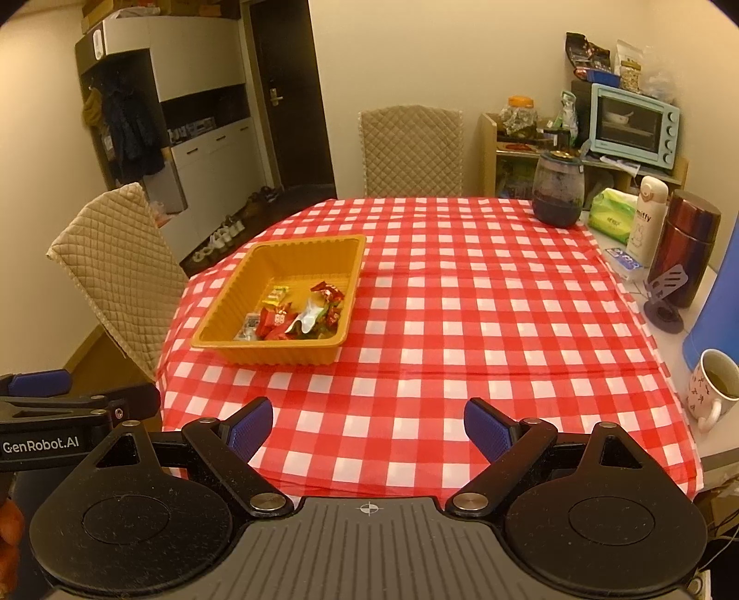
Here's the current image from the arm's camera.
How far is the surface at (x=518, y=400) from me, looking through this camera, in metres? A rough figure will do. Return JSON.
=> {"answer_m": 0.37}
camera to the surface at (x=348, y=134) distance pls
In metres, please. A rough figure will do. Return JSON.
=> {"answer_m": 1.53}
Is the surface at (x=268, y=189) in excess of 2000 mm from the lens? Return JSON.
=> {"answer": true}
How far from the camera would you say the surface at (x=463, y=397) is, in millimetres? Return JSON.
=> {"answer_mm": 389}
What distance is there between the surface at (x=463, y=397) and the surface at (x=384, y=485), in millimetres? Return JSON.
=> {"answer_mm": 141}
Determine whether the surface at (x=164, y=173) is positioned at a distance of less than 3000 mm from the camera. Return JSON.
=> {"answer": true}
